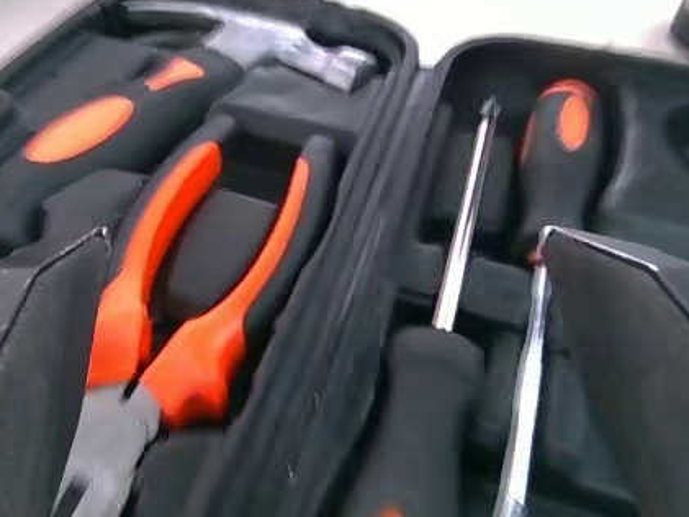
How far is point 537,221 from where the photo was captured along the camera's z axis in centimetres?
18.9

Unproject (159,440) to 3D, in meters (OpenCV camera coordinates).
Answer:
(-0.040, 0.040, 0.139)

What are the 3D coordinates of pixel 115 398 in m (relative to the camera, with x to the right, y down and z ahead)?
(-0.051, 0.032, 0.142)

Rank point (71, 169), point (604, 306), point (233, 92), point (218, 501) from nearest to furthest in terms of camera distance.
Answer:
point (604, 306) → point (218, 501) → point (71, 169) → point (233, 92)

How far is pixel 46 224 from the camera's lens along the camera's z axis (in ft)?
0.568

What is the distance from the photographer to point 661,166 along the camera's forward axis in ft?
0.677

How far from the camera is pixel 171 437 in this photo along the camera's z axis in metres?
0.139

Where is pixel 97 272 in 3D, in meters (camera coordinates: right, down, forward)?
(-0.037, 0.002, 0.095)

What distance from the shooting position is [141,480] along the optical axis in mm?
132

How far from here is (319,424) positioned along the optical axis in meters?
0.142

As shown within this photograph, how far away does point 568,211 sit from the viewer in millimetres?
192

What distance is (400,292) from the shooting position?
170mm

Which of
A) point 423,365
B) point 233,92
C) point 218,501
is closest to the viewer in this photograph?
point 218,501

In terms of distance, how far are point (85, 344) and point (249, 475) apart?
0.179 feet

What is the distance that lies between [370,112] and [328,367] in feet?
0.323

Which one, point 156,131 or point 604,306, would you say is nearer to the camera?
point 604,306

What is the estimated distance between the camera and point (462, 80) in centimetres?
24.0

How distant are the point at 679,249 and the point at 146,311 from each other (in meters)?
0.146

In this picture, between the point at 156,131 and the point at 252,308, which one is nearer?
the point at 252,308

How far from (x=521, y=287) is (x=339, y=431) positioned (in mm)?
63

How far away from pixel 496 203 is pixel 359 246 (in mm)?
52

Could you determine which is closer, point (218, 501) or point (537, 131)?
point (218, 501)

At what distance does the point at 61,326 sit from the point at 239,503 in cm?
6.4
